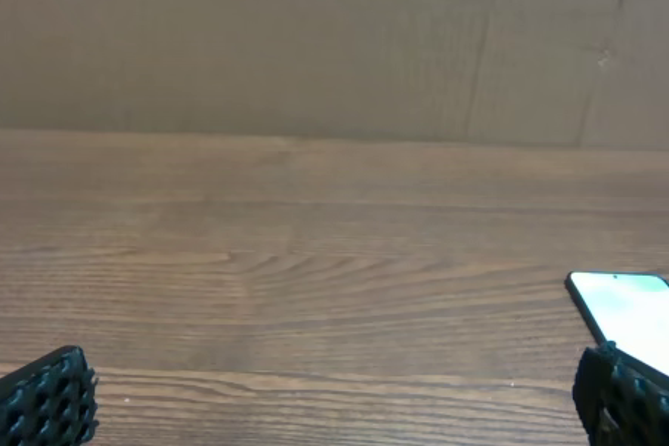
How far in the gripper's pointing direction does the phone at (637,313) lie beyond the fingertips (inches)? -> 7.9 in ahead.
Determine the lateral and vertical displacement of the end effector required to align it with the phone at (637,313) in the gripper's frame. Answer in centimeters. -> Shift 22.1 cm to the right and 14.7 cm down.
